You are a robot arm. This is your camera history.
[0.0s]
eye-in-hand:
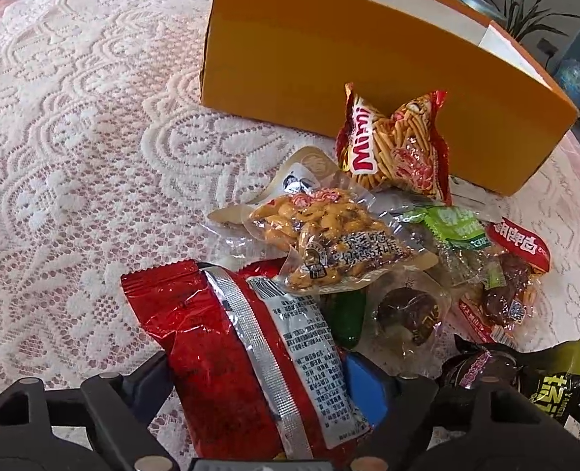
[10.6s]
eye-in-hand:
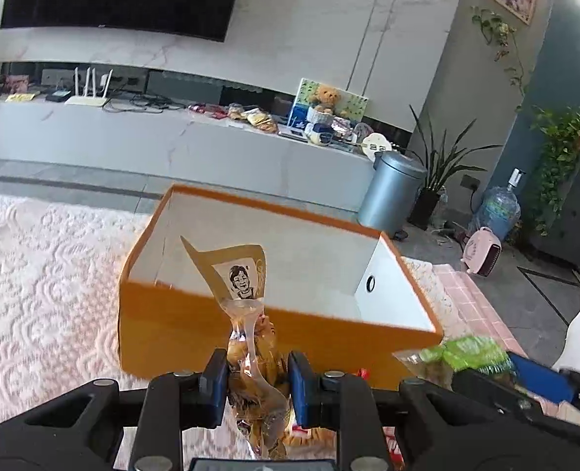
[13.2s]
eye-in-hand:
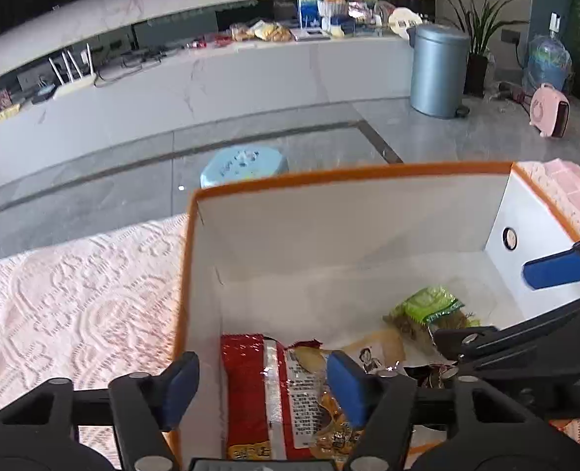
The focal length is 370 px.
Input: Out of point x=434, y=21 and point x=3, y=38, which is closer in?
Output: point x=3, y=38
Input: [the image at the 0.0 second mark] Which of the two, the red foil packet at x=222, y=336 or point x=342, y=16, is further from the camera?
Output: point x=342, y=16
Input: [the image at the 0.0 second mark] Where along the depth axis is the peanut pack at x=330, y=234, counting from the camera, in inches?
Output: 7.0 inches
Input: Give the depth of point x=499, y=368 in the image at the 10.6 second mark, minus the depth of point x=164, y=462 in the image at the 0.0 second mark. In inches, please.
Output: 4.9 inches
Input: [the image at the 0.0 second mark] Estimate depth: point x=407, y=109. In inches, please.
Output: 8.9 inches
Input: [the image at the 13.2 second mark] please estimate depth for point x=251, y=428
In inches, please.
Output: 8.8 inches
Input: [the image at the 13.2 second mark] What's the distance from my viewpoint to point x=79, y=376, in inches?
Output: 10.8 inches
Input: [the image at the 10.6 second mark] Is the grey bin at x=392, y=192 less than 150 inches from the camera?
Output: yes
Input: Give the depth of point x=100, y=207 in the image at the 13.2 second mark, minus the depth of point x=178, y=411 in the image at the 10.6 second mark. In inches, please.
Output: 41.9 inches
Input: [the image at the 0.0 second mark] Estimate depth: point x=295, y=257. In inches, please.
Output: 6.6 inches
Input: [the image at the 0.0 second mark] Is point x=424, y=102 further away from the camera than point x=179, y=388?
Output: yes
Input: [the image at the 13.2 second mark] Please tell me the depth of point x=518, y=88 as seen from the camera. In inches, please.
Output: 68.8 inches
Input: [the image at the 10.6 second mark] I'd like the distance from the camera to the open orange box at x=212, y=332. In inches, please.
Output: 11.0 inches
